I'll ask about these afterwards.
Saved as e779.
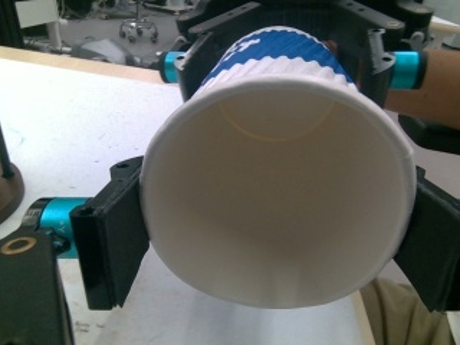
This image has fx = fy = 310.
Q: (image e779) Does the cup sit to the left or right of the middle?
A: Right.
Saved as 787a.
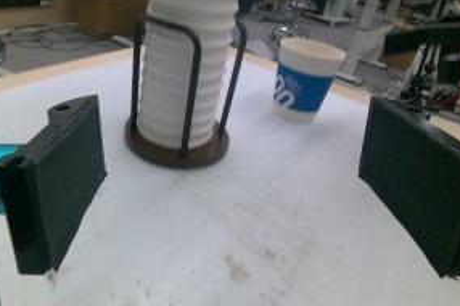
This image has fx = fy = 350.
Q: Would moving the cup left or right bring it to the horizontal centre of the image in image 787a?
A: Left.
